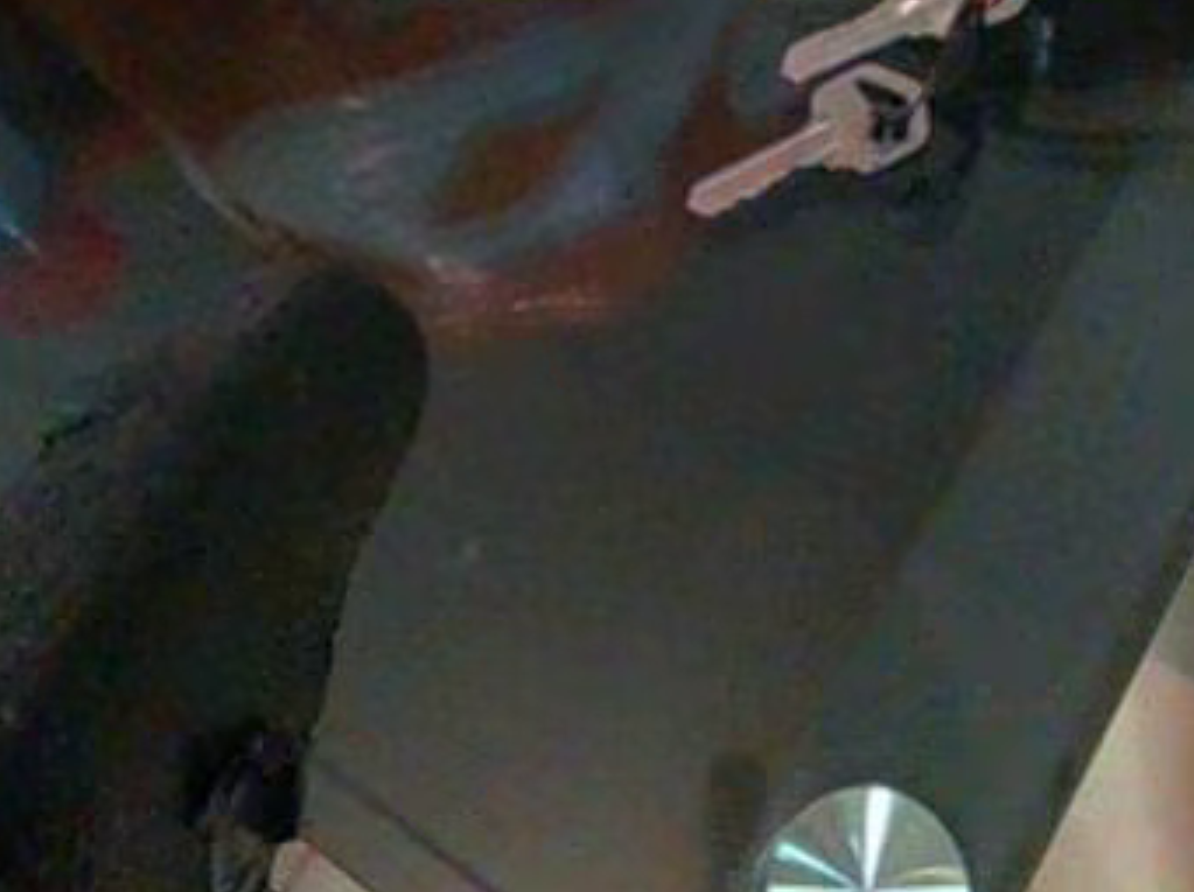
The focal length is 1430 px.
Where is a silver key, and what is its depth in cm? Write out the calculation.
Location: (870, 113)
Edges: (686, 197), (921, 96)
Size in pixels = √((921 - 686)² + (197 - 96)²) = 256 px
Physical size ≈ 4.5 cm
Distance from the camera = focal length · physical size / size in pixels = 1430 · 4.5 / 256 = 25.1 cm
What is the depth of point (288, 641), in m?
0.080
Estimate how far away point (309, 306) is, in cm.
8.7
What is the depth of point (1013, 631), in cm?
21.8
